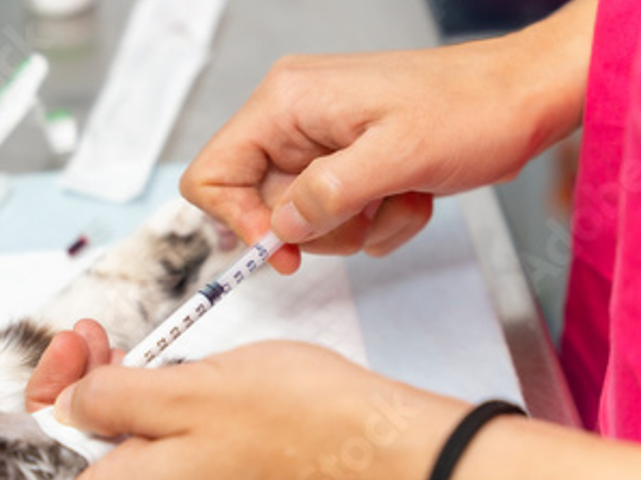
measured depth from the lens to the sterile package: 83.9 cm.
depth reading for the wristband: 54.0 cm.
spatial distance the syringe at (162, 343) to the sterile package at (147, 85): 24.0 cm.
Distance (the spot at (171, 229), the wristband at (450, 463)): 21.7 cm.
